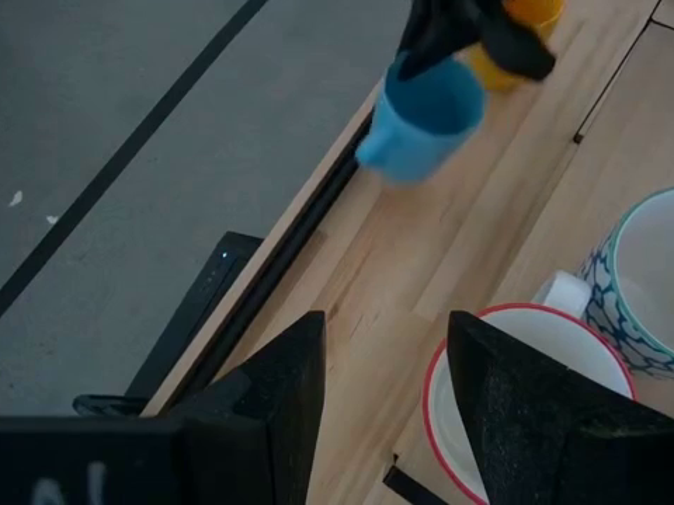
the red-rimmed white mug at (558, 342) depth from viewpoint:
0.18 m.
viewer distance to the spot at pixel (395, 34):
1.69 m.
camera-to-spot at pixel (28, 115) distance:
1.78 m.
distance camera to the spot at pixel (127, 333):
1.40 m.
range to the spot at pixel (197, 72):
1.75 m.
